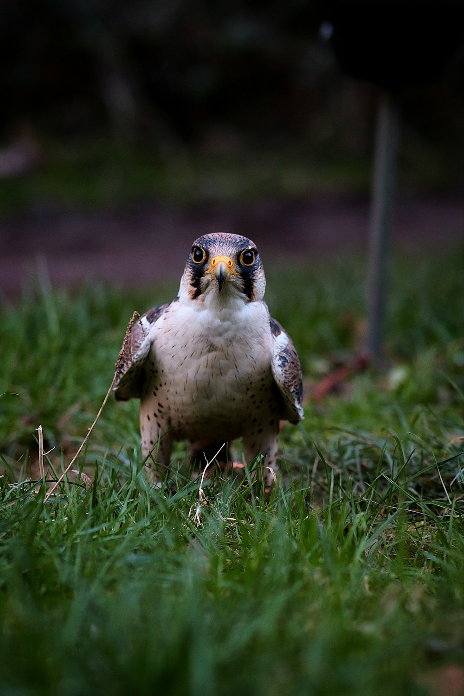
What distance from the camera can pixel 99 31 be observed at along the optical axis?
39.5ft

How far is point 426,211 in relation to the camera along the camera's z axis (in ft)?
39.9

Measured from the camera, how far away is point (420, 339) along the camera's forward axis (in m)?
4.98

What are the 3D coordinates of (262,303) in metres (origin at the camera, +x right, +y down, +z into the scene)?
(0.12, -0.17, 2.59)

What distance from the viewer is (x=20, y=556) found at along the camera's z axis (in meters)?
1.79

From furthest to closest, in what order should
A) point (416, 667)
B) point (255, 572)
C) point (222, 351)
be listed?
point (222, 351), point (255, 572), point (416, 667)

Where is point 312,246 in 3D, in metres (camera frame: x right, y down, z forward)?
(1.21, -1.52, 10.17)

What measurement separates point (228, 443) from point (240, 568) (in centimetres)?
96

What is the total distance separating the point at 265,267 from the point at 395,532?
587cm

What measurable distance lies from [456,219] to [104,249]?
20.0 feet

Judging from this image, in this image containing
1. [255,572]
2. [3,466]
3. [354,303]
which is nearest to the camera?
[255,572]

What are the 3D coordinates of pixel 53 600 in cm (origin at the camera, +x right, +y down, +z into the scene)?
(-45, 63, 171)

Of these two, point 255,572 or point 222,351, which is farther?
point 222,351

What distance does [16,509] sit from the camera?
82.6 inches

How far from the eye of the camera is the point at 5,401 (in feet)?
11.2

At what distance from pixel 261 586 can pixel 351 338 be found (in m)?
3.75

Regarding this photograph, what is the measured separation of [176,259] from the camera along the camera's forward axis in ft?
30.3

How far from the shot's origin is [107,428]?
3389 mm

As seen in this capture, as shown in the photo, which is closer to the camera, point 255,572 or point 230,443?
point 255,572

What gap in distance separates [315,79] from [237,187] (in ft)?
8.82

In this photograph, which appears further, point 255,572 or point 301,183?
point 301,183

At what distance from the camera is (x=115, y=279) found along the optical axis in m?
7.58

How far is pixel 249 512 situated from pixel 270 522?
0.12m
